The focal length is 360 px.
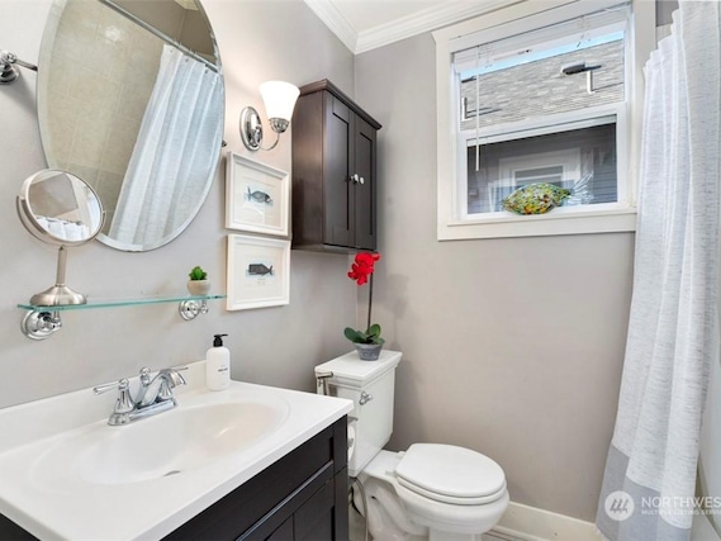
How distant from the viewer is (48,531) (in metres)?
0.46

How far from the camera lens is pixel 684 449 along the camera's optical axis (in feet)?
3.60

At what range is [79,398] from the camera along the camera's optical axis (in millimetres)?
792

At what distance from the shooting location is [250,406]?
977mm

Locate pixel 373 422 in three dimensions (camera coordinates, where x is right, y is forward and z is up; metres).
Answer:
(0.05, 1.58, -0.67)

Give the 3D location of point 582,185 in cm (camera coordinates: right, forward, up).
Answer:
(102, 171, 39)

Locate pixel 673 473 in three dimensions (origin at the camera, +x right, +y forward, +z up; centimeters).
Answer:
(93, 111, -61)

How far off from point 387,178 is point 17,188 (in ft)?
5.25

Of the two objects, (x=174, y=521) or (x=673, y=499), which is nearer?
(x=174, y=521)

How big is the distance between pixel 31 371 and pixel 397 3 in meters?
2.09

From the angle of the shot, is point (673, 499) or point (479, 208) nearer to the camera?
point (673, 499)

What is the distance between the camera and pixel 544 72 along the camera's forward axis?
1.80 metres

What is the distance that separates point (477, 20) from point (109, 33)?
1.67 metres

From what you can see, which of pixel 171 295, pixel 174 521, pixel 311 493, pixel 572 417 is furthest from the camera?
pixel 572 417

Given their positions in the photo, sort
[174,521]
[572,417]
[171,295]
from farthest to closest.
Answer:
[572,417], [171,295], [174,521]

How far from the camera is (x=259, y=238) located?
1.32m

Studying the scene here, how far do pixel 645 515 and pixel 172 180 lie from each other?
73.3 inches

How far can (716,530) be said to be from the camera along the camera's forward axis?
41.7 inches

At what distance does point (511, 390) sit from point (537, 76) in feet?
5.02

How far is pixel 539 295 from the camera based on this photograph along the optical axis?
1693 mm

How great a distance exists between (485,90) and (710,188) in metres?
1.15

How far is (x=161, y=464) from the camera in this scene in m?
0.84

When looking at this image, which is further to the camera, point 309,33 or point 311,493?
point 309,33
